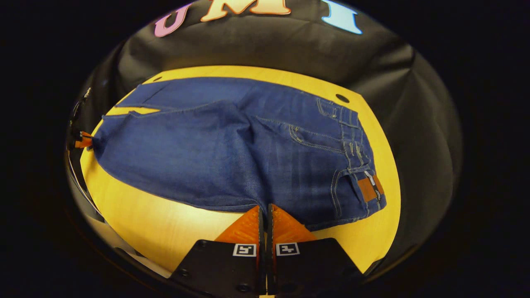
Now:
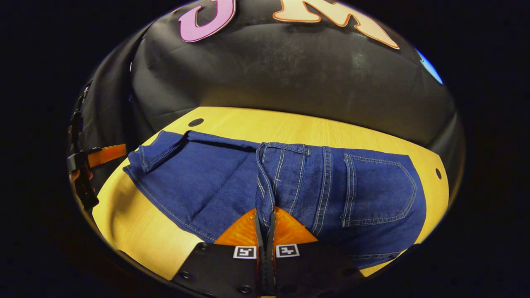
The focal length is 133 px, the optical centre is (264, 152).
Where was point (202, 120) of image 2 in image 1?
[161, 77]
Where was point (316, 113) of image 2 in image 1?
[240, 63]
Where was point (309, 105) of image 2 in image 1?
[234, 59]
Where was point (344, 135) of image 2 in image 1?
[256, 73]
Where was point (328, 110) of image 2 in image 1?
[249, 60]
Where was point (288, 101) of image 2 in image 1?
[221, 58]
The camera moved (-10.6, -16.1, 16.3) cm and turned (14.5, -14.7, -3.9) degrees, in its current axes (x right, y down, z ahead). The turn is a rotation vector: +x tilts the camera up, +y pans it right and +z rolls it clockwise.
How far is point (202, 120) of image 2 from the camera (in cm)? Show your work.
In image 1: (161, 77)
Lens distortion: too large to triangulate
Depth by eye ~ 38.0 cm
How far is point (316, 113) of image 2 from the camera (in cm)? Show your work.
In image 1: (240, 63)
Lens distortion: too large to triangulate
Depth by eye ~ 36.7 cm
